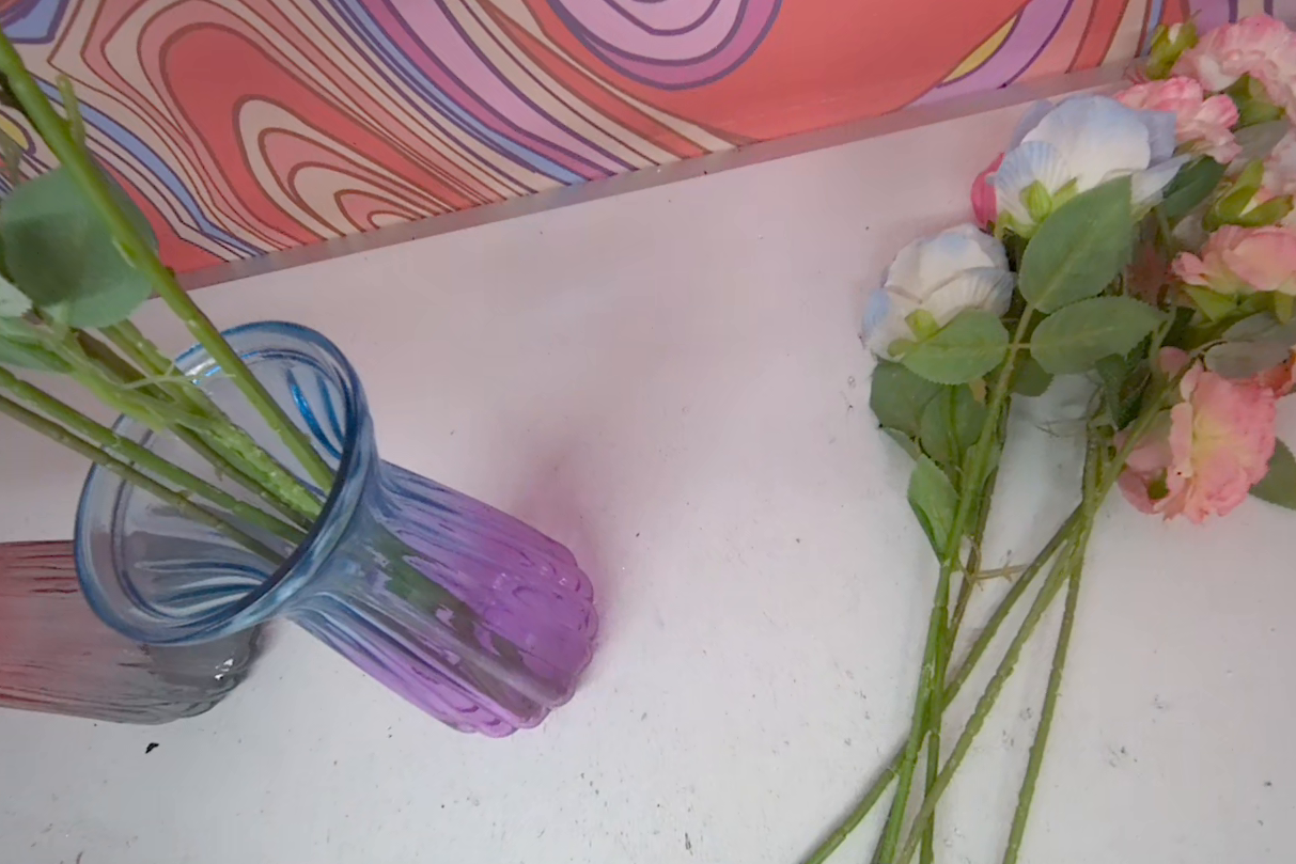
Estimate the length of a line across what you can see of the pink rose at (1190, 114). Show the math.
Actual size ≈ 5.3 cm
Opposite edges: (1135, 85), (1233, 136)
Apparent size = sqrt((1233 - 1135)^2 + (136 - 85)^2) = 110 px
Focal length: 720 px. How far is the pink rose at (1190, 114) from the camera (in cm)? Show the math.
Depth = focal length * actual size / apparent size = 720 * 5.3 / 110 = 34.7 cm
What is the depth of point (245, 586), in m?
0.240
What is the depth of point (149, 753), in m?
0.449
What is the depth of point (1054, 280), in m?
0.348
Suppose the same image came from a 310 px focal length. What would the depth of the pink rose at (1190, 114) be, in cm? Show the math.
Depth = focal length * actual size / apparent size = 310 * 5.3 / 110 = 14.9 cm
